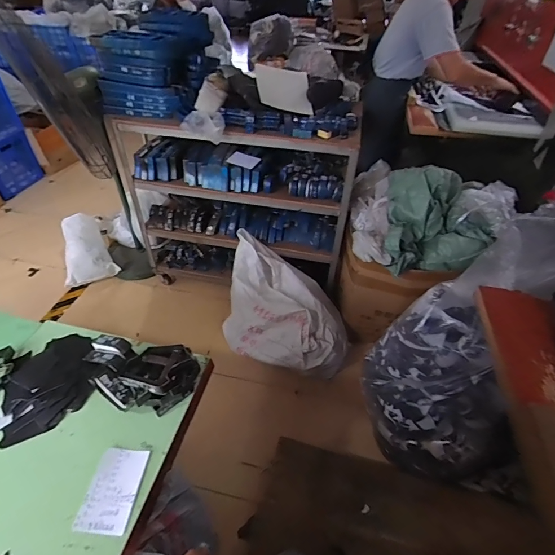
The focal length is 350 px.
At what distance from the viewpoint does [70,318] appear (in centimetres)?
196.3

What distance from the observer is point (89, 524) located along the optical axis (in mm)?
678

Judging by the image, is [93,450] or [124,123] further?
[124,123]

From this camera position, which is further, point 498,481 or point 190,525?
point 498,481

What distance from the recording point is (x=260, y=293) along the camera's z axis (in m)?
1.745

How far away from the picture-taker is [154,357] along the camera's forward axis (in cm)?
83.3

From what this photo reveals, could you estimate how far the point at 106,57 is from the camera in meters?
1.390

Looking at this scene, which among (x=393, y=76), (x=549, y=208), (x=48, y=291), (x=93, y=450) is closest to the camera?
(x=93, y=450)

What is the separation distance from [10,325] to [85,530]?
0.651 metres

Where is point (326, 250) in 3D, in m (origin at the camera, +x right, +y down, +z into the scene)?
(0.257, -0.142, 1.816)

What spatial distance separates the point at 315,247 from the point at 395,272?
50.4 centimetres

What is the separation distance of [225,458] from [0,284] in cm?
185.3

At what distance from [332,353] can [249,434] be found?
510 mm

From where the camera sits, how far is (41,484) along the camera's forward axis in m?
0.731

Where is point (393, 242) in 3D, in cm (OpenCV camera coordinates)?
(46.0, -13.9, 137.8)

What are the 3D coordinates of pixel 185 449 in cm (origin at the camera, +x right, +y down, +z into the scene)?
(-36.6, 68.6, 139.6)

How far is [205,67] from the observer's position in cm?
149.4

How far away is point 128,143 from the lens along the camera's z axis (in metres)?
1.574

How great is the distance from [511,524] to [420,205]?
1.125 meters

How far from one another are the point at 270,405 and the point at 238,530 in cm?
48.4

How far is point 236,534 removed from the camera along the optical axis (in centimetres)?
123.7

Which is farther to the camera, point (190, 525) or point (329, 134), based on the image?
point (329, 134)

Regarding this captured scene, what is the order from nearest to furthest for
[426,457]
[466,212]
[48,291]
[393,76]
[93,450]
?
[93,450] < [426,457] < [466,212] < [393,76] < [48,291]
